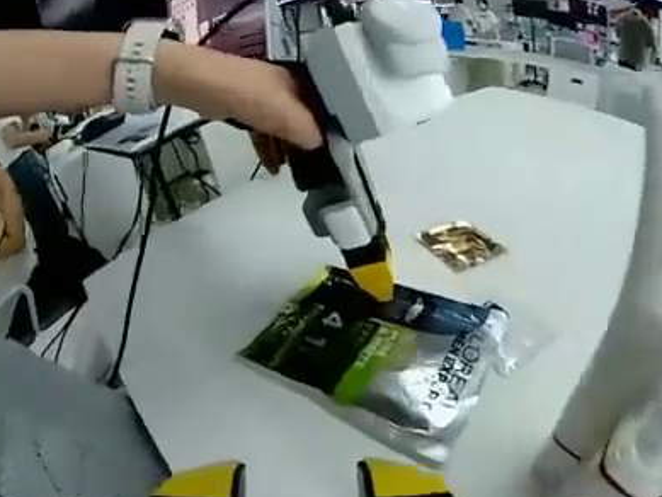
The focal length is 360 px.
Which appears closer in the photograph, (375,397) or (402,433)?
(402,433)

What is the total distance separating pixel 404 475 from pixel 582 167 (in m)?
0.532

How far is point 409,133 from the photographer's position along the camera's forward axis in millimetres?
593

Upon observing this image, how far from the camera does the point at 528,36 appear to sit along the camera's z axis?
11.870 ft

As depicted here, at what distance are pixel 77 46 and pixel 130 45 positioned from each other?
0.104ft

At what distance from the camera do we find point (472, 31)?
159.91 inches

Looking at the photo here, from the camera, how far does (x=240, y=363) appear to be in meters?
0.234

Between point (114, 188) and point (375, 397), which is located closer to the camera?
point (375, 397)

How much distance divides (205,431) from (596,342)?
273mm

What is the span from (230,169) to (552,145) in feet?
5.728

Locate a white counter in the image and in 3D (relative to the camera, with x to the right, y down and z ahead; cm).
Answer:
(564,182), at (30.4, -9.7, 39.5)

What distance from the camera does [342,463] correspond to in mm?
165

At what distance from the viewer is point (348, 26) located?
154 mm

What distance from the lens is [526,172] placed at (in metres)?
0.424

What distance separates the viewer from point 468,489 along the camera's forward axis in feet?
0.462

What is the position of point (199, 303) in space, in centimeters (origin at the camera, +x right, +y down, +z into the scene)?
(-11.4, 4.6, 29.5)

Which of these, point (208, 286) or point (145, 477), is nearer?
point (145, 477)

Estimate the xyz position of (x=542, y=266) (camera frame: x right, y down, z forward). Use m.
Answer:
(0.182, 0.009, 0.272)
